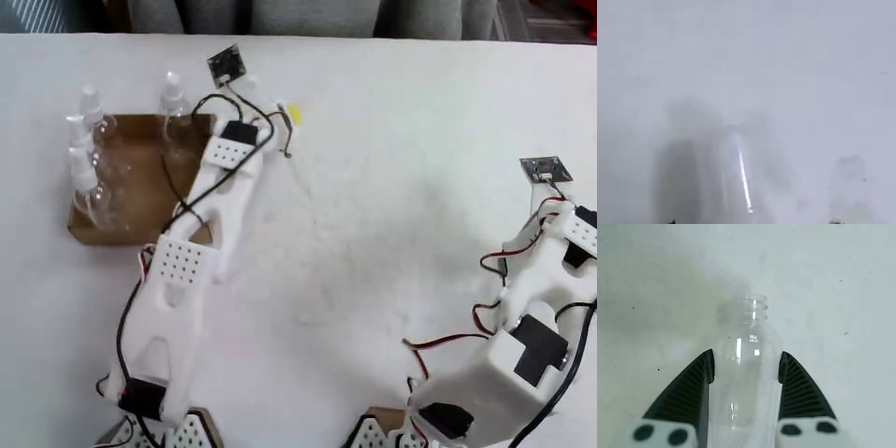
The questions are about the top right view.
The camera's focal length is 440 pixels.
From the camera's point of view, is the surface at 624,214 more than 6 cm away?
Yes
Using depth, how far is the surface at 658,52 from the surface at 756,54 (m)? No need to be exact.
About 0.04 m
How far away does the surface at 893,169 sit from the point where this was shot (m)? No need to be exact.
About 0.21 m
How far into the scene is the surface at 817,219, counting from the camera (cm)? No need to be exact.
About 18 cm
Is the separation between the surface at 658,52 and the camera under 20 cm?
Yes
